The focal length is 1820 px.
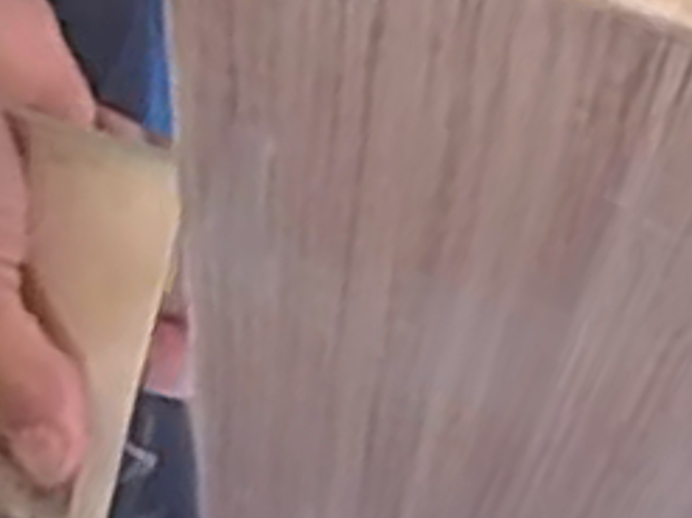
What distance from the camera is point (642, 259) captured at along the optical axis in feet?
0.82

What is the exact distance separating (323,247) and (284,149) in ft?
0.08

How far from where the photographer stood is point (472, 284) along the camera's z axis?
0.898 feet

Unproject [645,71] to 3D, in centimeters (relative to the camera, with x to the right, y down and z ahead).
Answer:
(3.5, -2.2, 21.6)

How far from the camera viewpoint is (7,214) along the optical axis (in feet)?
1.51

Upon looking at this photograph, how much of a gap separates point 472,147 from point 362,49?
2.2cm

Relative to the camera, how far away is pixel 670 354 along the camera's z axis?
10.58 inches

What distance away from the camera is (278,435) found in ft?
1.13

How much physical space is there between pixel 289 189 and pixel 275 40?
0.04m

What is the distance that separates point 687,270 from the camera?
0.817 feet

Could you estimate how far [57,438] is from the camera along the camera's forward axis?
488 millimetres

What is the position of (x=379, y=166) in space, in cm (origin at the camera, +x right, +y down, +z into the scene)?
(0.5, -1.3, 25.4)

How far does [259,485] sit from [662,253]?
0.476 feet

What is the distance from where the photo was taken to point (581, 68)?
22.0 cm

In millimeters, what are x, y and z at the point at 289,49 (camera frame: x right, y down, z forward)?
(-7, -27, 237)

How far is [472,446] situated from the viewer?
1.049ft
